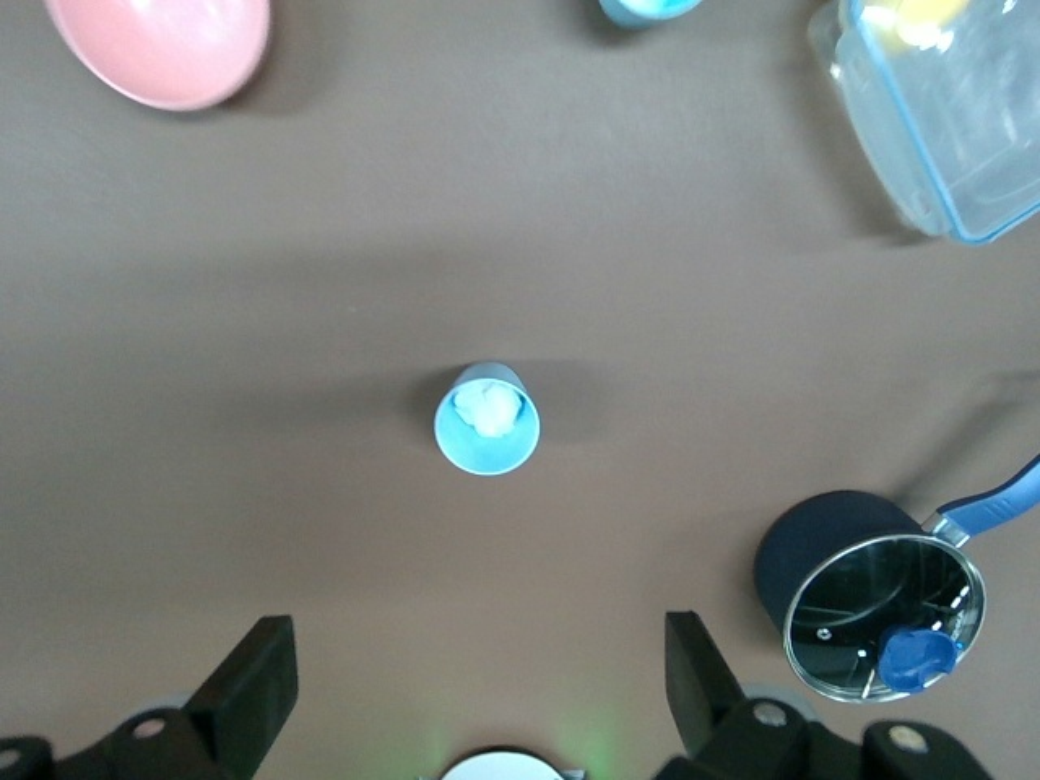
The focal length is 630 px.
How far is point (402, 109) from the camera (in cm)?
46.3
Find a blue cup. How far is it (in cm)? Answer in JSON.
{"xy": [478, 454], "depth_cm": 50.8}
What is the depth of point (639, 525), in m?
0.585
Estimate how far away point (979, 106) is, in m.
0.423
